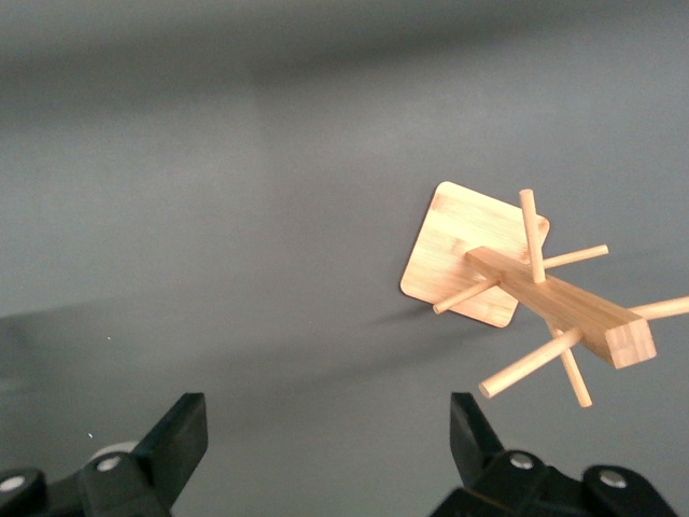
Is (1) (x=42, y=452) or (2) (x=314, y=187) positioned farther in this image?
(1) (x=42, y=452)

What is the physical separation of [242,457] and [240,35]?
591mm

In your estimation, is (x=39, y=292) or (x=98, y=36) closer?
(x=98, y=36)

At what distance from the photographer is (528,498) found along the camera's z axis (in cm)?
9.1

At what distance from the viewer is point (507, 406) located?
1.945ft

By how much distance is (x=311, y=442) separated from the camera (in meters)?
0.611

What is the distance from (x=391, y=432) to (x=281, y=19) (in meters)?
0.584

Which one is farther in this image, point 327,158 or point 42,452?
point 42,452

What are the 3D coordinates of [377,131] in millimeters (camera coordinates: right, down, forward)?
(39, -168, 546)

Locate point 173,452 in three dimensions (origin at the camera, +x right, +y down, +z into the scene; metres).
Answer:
(-0.052, 0.058, 0.124)

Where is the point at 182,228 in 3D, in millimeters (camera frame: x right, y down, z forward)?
(-228, -43, 573)

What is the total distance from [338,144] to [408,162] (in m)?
0.095

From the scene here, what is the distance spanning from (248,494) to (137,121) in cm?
56.2

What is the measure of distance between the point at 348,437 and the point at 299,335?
0.169m

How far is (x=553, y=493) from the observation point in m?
0.098

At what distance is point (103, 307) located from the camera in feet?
1.946

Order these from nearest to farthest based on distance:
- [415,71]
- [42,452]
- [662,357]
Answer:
[415,71], [662,357], [42,452]

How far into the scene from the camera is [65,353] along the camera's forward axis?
604mm

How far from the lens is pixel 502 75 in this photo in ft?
1.745

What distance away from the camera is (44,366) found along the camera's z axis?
0.608 m

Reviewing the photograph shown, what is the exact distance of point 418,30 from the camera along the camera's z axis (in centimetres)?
52.8

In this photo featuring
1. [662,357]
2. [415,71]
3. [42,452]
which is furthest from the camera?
[42,452]

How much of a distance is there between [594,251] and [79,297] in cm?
65.5
